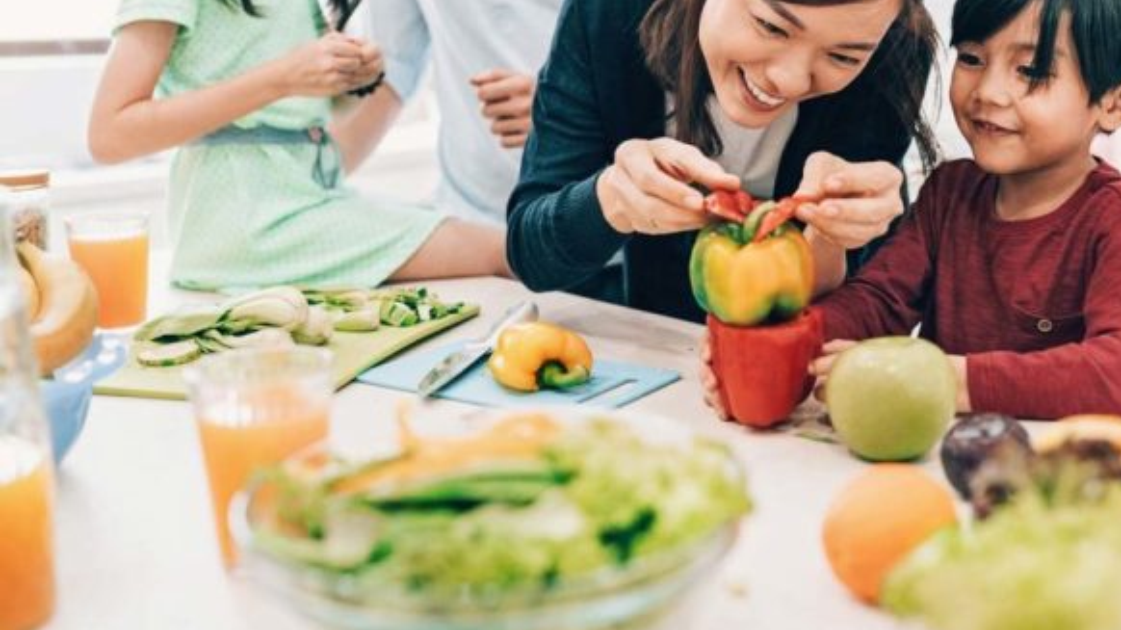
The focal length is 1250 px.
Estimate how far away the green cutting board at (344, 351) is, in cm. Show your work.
Edge pixels: (113, 372), (472, 319)
Actual span parallel to the image plane ≈ 36.8 cm
Span in the image = √((472 - 113)² + (372 - 319)²) = 363 px
Depth = focal length · actual span / span in the image = 1250 · 36.8 / 363 = 126.7 cm
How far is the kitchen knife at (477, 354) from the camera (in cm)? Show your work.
Edge pixels: (416, 392), (536, 303)
Actual span parallel to the image plane ≈ 15.0 cm
Span in the image = √((536 - 416)² + (392 - 303)²) = 149 px
Depth = focal length · actual span / span in the image = 1250 · 15.0 / 149 = 125.8 cm
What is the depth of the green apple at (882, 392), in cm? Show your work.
Edge pixels: (823, 399), (957, 399)
Actual span parallel to the image plane ≈ 10.4 cm
Span in the image = 957 - 823 = 134 px
Depth = focal length · actual span / span in the image = 1250 · 10.4 / 134 = 97.0 cm
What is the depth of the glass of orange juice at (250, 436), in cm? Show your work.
Edge pixels: (229, 351), (229, 567)
Actual span parallel to the image plane ≈ 13.7 cm
Span in the image = 567 - 351 = 216 px
Depth = focal length · actual span / span in the image = 1250 · 13.7 / 216 = 79.3 cm
